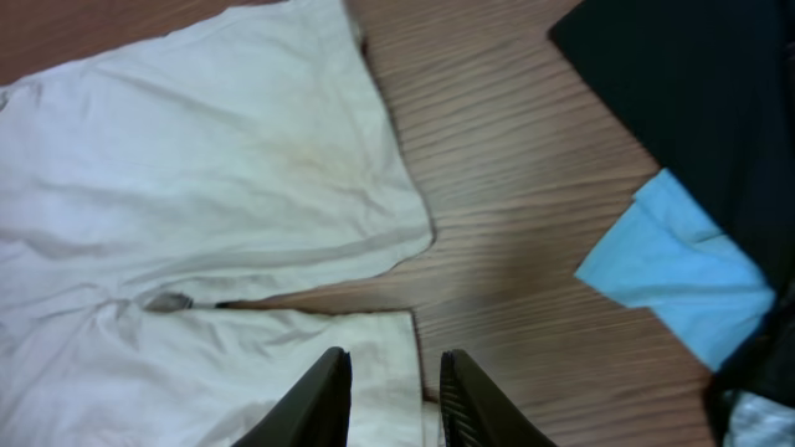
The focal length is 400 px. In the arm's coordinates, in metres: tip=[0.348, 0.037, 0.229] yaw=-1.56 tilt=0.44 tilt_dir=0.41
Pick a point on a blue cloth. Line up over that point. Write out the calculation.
Blue cloth: pixel (663, 265)
Going straight down, the gripper lands at: (448, 257)
Error right in the picture ≈ 0.159 m
Error up in the picture ≈ -0.002 m
Picture right, in the arm's axes = (cos(yaw), sin(yaw)) = (cos(-1.56), sin(-1.56)) = (0.011, -1.000)
Picture up, in the arm's axes = (-sin(yaw), cos(yaw)) = (1.000, 0.011)
Move = error right · picture right + error up · picture up = 0.159 · (0.011, -1.000) + (-0.002) · (1.000, 0.011) = (0.000, -0.159) m
Target = tip + move = (0.348, 0.037) + (0.000, -0.159) = (0.348, -0.122) m
Length of the move = √(0.000² + (-0.159)²) = 0.159 m
Lined up to begin with (within 0.02 m)? 0.159 ≥ 0.02, so no
